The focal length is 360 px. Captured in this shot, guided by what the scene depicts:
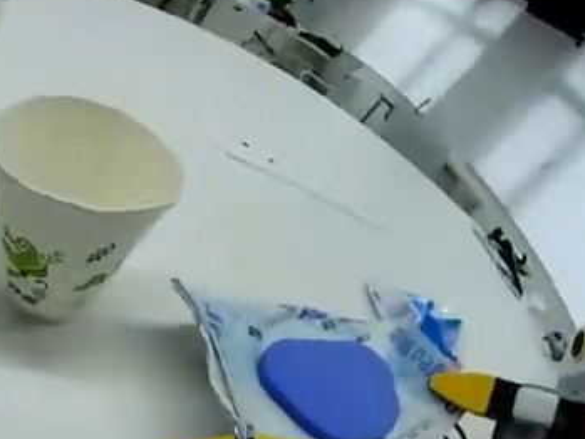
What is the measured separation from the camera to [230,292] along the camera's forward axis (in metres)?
0.22

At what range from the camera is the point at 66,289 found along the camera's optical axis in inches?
4.45

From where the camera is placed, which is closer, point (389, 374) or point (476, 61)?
point (389, 374)

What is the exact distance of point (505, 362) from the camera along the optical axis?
1.808 feet

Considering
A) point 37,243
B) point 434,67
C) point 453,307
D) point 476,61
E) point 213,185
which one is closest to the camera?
point 37,243

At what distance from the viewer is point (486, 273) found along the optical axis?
0.95 m

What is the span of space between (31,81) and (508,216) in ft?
9.43

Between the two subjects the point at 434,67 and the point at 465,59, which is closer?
the point at 465,59

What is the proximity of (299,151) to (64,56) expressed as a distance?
32.6 centimetres

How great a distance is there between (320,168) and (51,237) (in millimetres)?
430

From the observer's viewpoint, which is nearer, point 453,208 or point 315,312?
point 315,312

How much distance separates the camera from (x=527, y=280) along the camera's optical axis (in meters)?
1.59

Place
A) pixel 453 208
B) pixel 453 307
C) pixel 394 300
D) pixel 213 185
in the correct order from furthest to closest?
1. pixel 453 208
2. pixel 453 307
3. pixel 394 300
4. pixel 213 185

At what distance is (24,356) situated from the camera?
11.0 centimetres

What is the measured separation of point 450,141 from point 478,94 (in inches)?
22.70

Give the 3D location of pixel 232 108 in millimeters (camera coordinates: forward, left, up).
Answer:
(454, 76, 150)

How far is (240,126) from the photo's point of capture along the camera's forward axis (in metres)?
0.42

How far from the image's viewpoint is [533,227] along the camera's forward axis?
222.1 cm

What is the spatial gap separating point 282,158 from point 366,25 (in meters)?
4.71

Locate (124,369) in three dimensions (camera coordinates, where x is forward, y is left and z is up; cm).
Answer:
(13.9, 7.6, -6.7)

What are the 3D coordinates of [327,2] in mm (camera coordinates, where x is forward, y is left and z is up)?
(5005, -679, 3564)

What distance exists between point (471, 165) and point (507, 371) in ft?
8.57

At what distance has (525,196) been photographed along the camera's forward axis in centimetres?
233.1
